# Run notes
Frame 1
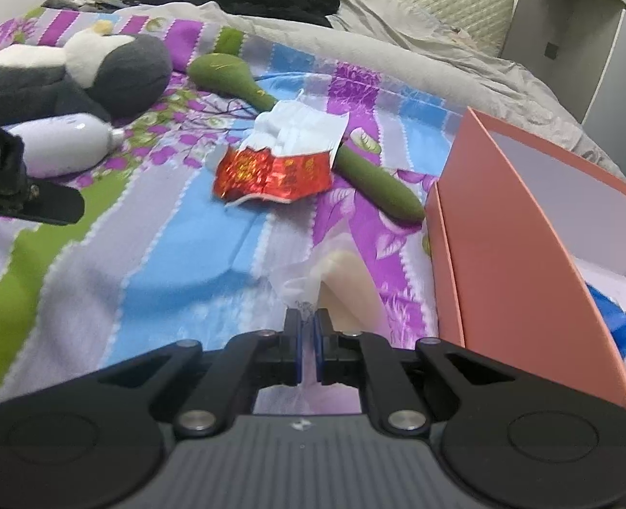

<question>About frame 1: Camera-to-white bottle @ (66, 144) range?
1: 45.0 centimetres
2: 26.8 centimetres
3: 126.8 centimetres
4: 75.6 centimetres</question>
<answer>2</answer>
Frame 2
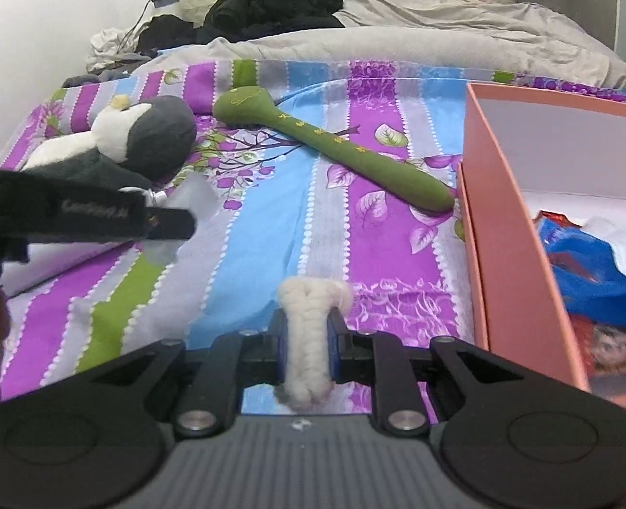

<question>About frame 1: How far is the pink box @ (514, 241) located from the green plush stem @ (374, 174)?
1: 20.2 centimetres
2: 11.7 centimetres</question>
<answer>1</answer>
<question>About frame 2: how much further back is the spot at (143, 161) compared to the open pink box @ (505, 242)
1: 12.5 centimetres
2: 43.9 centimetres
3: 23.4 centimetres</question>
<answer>3</answer>
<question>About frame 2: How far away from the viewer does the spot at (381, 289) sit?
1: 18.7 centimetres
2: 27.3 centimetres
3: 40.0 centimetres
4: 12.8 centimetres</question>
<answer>2</answer>
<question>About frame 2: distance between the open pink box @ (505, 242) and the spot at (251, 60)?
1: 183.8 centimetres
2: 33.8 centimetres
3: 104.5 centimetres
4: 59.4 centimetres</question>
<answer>4</answer>
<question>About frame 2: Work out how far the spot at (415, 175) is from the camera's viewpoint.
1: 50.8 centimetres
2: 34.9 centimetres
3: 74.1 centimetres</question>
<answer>2</answer>
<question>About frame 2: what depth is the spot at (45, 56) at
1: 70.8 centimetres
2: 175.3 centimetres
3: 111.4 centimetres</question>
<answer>3</answer>
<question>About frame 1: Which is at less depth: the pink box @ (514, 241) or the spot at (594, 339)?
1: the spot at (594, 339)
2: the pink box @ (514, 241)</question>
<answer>1</answer>
